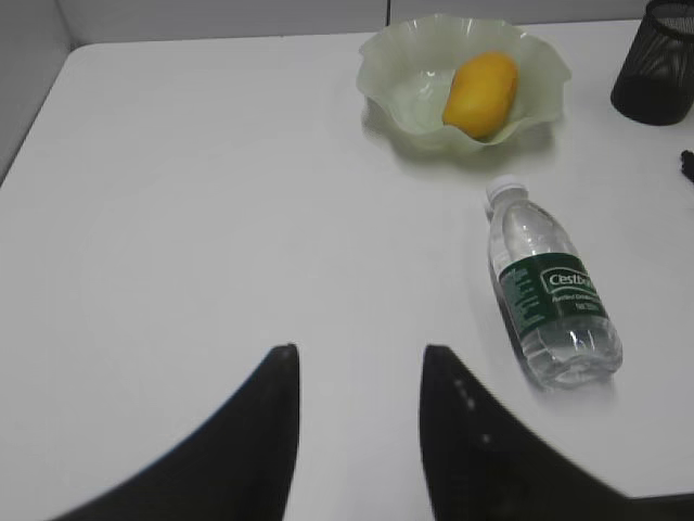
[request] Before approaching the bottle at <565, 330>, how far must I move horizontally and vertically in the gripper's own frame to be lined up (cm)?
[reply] right 13.4 cm, then down 9.8 cm
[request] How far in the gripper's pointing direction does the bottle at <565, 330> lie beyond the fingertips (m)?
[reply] roughly 0.198 m
